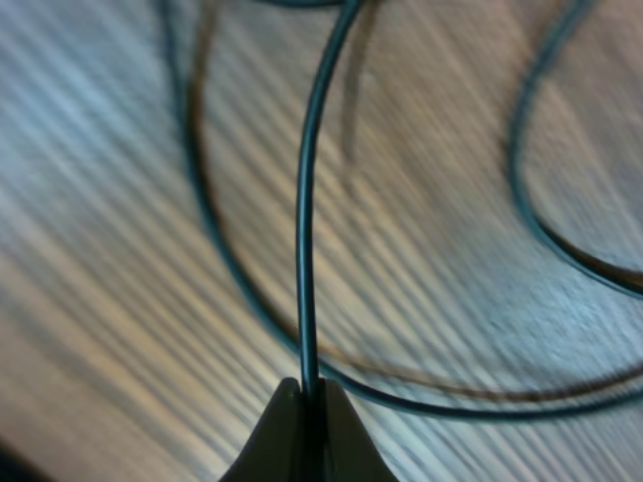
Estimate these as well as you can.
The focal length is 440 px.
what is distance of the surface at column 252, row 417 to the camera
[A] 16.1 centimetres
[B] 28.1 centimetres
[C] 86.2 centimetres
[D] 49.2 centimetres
A
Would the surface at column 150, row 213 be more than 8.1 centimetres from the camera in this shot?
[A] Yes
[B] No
A
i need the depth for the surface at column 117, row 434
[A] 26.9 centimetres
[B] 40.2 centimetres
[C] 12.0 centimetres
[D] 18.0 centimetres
D
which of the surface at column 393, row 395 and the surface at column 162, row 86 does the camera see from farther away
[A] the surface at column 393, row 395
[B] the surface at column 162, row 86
A
